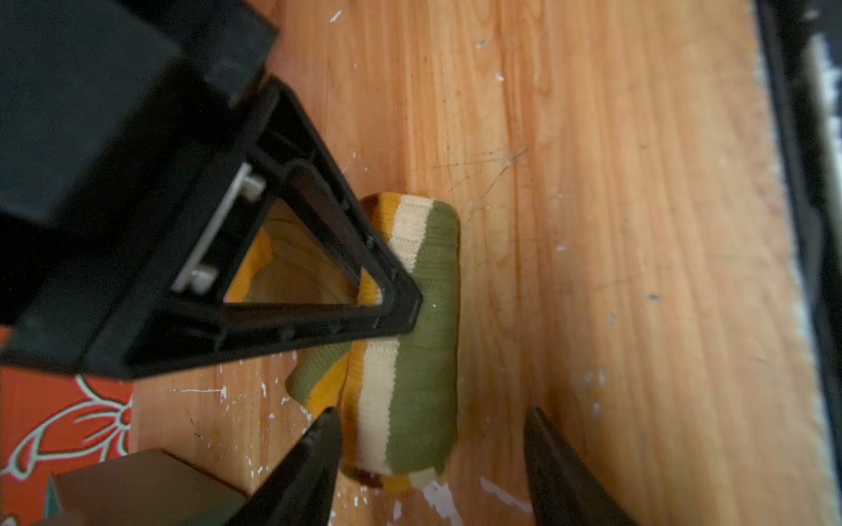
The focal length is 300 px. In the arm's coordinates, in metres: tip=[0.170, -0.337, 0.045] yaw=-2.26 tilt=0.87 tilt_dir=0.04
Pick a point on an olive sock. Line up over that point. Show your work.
Olive sock: at (419, 364)
Spot straight below the gripper: (449, 411)
Error right in the picture ≈ -0.007 m
Error up in the picture ≈ 0.016 m
Picture right, in the arm's axes = (cos(yaw), sin(yaw)) = (cos(-2.26), sin(-2.26)) = (-0.636, -0.772)
Picture up, in the arm's axes = (-sin(yaw), cos(yaw)) = (0.772, -0.636)
Move = error right · picture right + error up · picture up = -0.007 · (-0.636, -0.772) + 0.016 · (0.772, -0.636) = (0.017, -0.005) m
Target = tip + move = (0.170, -0.337) + (0.017, -0.005) = (0.187, -0.342) m
Distance to move = √(0.017² + (-0.005)²) = 0.018 m
Lined up already (within 0.02 m)? 0.018 < 0.02, so yes
